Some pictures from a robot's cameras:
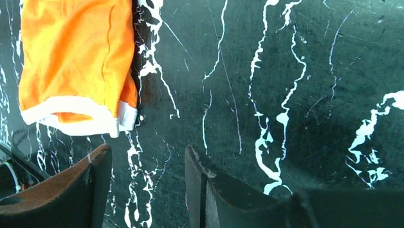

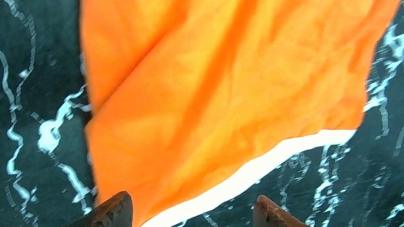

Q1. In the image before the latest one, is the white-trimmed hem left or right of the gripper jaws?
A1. Left.

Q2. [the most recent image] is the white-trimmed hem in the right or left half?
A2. Right.

